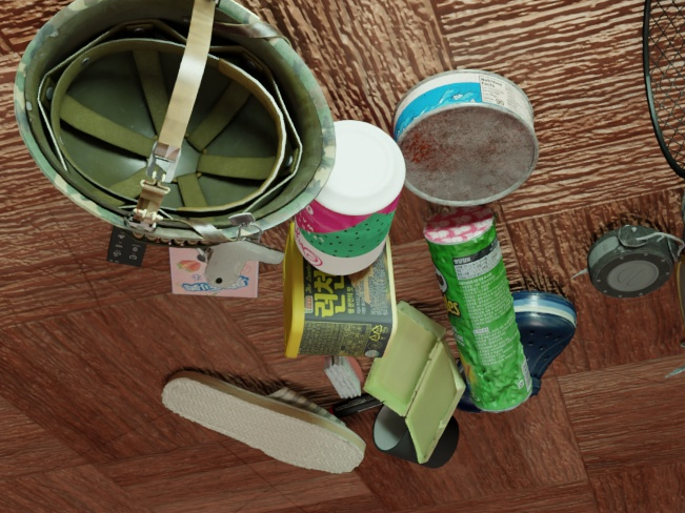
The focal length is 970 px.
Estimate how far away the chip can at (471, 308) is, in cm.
100.7
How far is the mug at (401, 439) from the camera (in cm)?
129.5
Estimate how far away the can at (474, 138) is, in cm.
86.8
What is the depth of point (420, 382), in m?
1.124
